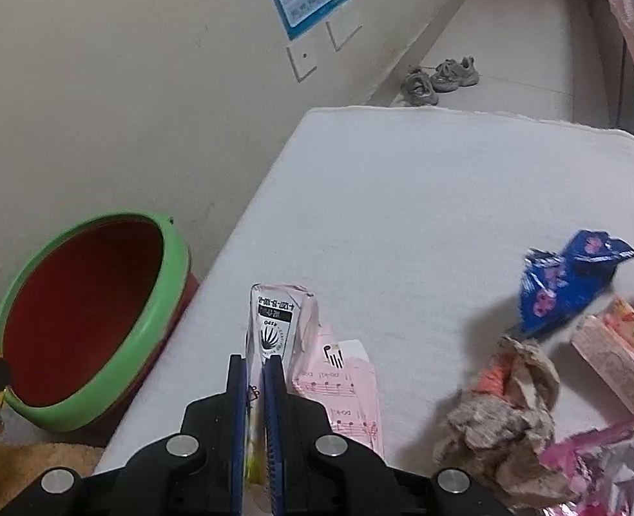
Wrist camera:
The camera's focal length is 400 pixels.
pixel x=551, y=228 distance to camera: 26.9 centimeters
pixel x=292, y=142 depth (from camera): 41.2 centimeters
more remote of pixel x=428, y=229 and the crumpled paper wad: pixel x=428, y=229
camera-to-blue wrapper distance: 20.3 centimeters
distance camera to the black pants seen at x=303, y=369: no black pants in view
